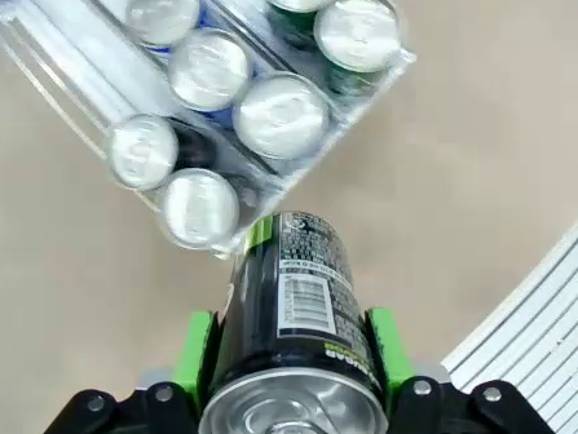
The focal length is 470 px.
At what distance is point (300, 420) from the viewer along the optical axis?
0.106m

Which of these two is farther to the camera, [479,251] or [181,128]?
[479,251]

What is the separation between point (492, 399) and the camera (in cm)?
9.8

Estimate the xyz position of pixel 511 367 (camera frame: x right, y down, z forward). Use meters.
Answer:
(0.289, 0.201, 0.542)

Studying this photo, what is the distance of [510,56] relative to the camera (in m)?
0.383

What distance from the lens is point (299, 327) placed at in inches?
4.67

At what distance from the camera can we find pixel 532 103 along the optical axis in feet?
1.264

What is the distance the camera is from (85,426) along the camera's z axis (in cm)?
9.0

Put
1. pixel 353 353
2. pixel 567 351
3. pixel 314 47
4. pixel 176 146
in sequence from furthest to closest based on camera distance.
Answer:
pixel 567 351 > pixel 314 47 > pixel 176 146 > pixel 353 353

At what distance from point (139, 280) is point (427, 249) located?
0.897ft

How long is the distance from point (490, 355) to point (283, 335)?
52.1 cm

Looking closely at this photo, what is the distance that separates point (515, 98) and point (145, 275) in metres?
0.388

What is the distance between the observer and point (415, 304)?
0.413 meters

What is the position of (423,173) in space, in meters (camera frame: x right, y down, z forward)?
(0.120, -0.038, 0.401)

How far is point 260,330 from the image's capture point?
0.395 feet

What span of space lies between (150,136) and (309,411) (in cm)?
23.1

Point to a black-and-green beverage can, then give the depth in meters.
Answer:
(294, 373), 0.102 meters

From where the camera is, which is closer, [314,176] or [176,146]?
[176,146]
